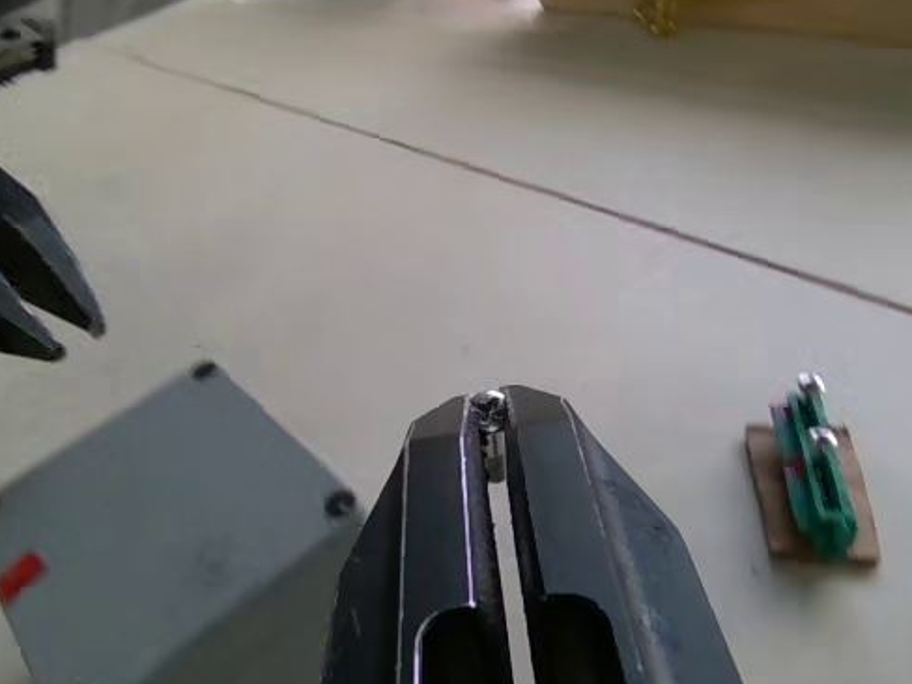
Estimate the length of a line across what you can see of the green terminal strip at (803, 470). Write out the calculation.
True span ~ 1.4 cm
Endpoints: (785, 475), (839, 462)
Span in the image = sqrt((839 - 785)**2 + (475 - 462)**2) = 56 px
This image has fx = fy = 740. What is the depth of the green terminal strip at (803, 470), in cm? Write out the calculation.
Depth = focal length * true span / span in the image = 740 * 1.4 / 56 = 18.5 cm
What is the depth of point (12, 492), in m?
0.166
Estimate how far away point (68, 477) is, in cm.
16.7
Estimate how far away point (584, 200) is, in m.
0.310
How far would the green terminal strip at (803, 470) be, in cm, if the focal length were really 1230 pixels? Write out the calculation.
Depth = focal length * true span / span in the image = 1230 * 1.4 / 56 = 30.8 cm
